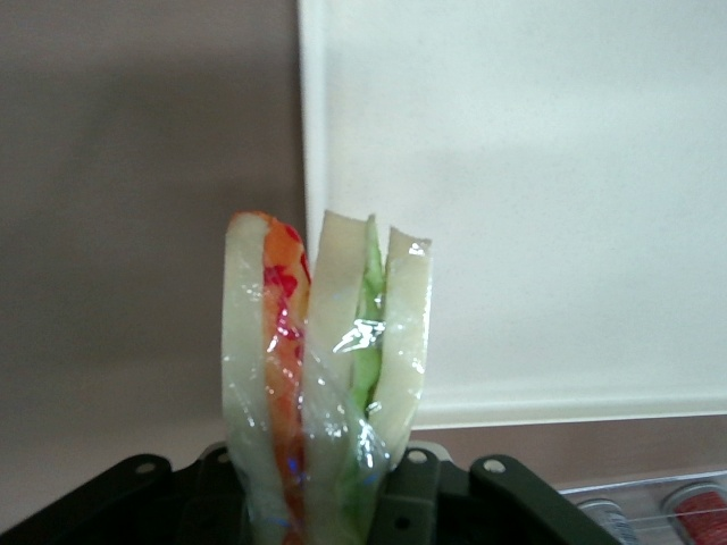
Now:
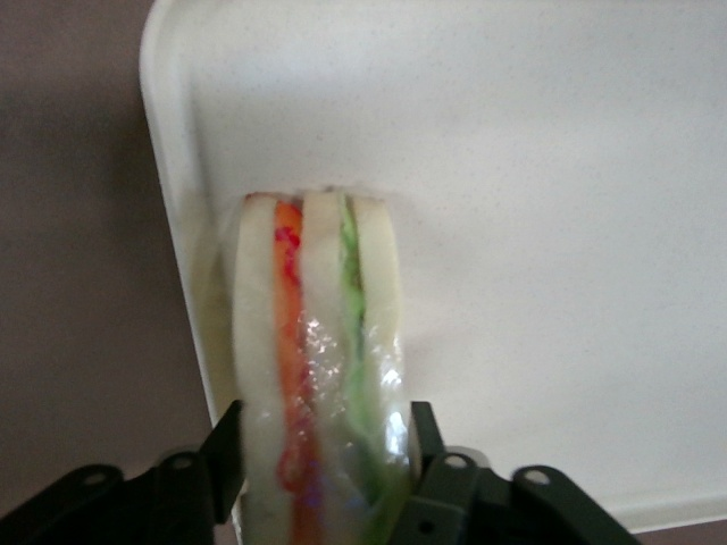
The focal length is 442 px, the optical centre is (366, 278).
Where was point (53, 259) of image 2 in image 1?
[205, 130]
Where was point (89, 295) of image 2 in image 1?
[226, 163]
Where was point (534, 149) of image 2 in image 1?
[591, 61]
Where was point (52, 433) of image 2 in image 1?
[183, 279]
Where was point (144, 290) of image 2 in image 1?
[269, 162]
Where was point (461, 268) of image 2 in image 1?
[519, 163]
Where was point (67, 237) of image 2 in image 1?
[218, 113]
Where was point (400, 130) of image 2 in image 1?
[485, 37]
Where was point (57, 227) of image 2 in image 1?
[211, 103]
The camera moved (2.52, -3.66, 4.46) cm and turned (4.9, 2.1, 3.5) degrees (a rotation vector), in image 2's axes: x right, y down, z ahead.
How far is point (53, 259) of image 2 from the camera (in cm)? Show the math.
In image 1: (205, 130)
Lens distortion: small
Without the rotation = (205, 130) rotated by (-4.9, -2.1, -3.5) degrees = (183, 180)
Parallax in x = 183 − 53 = 130 px
Pixels from centre = 183 − 366 = -183 px
Depth = (focal length × move right − pixels from centre × move ahead) ÷ parallax = (442 × 2.52 − (-183) × 4.46) ÷ 130 = (1113.84 − (-816.18)) ÷ 130 = 1930.02 ÷ 130 = 14.8 cm
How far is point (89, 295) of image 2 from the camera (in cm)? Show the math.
In image 1: (226, 163)
Lens distortion: small
Without the rotation = (226, 163) rotated by (-4.9, -2.1, -3.5) degrees = (205, 211)
Parallax in x = 205 − 89 = 116 px
Pixels from centre = 205 − 366 = -161 px
Depth = (focal length × move right − pixels from centre × move ahead) ÷ parallax = (442 × 2.52 − (-161) × 4.46) ÷ 116 = (1113.84 − (-718.06)) ÷ 116 = 1831.9 ÷ 116 = 15.8 cm
